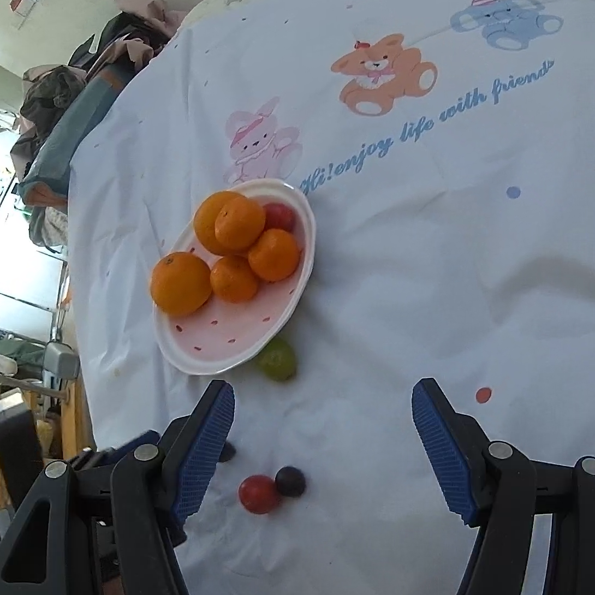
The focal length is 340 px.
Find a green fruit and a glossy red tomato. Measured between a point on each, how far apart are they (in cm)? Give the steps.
Green fruit: pixel (277, 361), depth ≈ 24.5 cm
Glossy red tomato: pixel (259, 496), depth ≈ 20.6 cm
Offset in the image plane ≈ 9.4 cm
Depth offset = 24.5 − 20.6 = 3.9 cm
Straight-line distance = √(offset in the image plane² + depth offset²) = √(9.4² + 3.9²) = 10.2 cm
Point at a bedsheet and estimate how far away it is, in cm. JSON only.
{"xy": [541, 188], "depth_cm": 18.3}
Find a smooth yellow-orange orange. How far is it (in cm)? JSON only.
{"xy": [179, 287], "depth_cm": 29.2}
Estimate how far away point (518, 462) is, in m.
0.068
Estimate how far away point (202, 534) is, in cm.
22.8
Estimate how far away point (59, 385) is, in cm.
158.8
